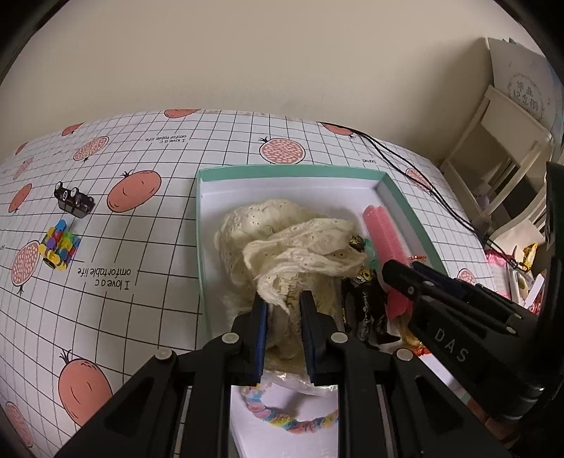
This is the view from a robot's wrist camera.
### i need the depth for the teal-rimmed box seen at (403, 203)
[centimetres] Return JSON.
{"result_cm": 23.3}

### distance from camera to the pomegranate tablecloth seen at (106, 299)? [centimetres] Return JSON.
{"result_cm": 13.4}

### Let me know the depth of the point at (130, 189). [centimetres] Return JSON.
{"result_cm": 20.0}

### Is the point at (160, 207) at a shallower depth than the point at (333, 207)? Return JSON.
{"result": true}

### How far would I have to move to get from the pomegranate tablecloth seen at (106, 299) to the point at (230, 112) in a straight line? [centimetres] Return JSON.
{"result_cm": 34.0}

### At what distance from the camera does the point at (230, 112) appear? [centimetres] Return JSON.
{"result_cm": 32.4}

